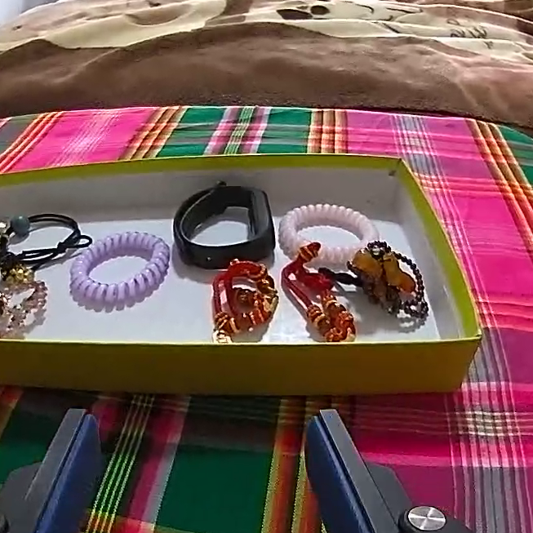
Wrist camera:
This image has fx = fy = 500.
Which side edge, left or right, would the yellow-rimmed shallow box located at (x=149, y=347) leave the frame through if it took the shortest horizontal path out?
left
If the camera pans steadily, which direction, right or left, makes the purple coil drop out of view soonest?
right
